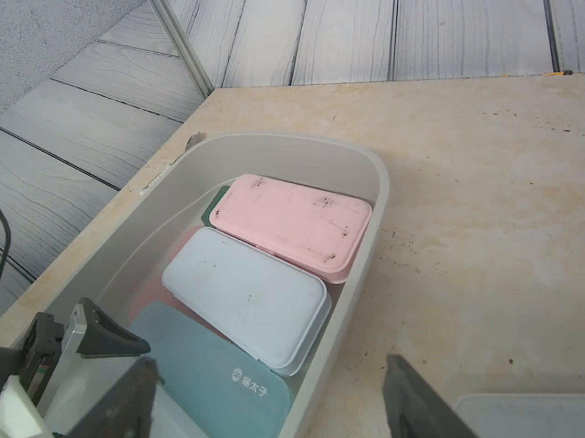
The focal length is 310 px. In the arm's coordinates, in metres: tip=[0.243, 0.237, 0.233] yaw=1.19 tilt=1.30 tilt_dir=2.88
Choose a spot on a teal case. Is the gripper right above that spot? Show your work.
Teal case: at (213, 371)
Where the gripper would land: below the picture
Gap right in the picture: about -0.132 m
Gap up in the picture: about 0.063 m
Picture right, in the arm's axes = (cos(yaw), sin(yaw)) = (cos(1.19), sin(1.19)) = (0.372, 0.928)
Picture up, in the arm's axes = (-sin(yaw), cos(yaw)) = (-0.928, 0.372)
Move = gap right * picture right + gap up * picture up = -0.132 * (0.372, 0.928) + 0.063 * (-0.928, 0.372) = (-0.108, -0.099) m
Target = tip + move = (0.243, 0.237) + (-0.108, -0.099) = (0.135, 0.138) m
Distance to move = sqrt((-0.108)^2 + (-0.099)^2) = 0.147 m
Lined up (within 0.02 m)? 0.147 >= 0.02, so no
